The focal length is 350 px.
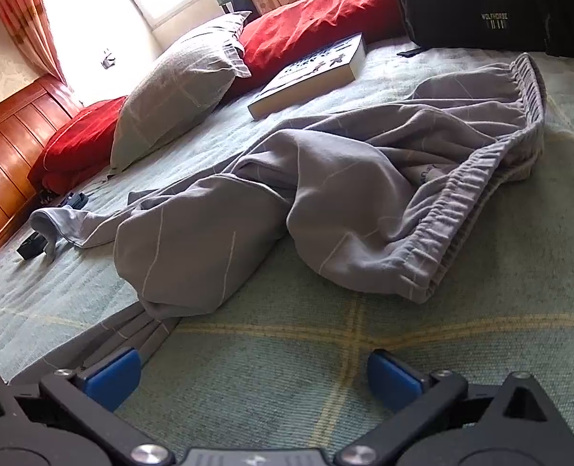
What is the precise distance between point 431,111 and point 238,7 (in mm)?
1899

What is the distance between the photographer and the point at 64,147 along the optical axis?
3.418ft

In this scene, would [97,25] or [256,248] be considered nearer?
[256,248]

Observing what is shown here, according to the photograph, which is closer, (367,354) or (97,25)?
(367,354)

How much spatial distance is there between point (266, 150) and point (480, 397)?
0.207 metres

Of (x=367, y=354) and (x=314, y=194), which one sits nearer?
(x=367, y=354)

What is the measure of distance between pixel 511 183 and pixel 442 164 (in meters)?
0.045

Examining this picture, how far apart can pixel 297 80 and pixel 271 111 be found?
6.7 cm

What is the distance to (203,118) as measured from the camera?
75.8 cm

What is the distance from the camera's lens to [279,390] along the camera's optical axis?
0.144 metres

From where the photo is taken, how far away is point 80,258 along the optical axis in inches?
16.29

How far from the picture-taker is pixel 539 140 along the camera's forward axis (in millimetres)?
158

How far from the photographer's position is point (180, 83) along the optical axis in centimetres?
70.3

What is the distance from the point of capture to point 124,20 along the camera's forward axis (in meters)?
2.130

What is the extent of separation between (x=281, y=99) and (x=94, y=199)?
1.543 feet

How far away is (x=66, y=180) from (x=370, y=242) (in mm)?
1238

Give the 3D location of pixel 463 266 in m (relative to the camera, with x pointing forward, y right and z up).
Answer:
(0.152, 0.084, -0.014)

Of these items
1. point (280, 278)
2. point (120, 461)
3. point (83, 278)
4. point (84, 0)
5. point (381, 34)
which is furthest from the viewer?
point (84, 0)

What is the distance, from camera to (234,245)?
7.97 inches

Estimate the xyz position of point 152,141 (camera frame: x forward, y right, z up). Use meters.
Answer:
(0.752, -0.301, 0.214)

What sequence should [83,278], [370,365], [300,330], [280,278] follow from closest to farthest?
[370,365] < [300,330] < [280,278] < [83,278]

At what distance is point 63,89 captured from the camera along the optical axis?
151.5cm

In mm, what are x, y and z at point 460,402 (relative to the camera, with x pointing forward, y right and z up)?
(73, 44, -40)
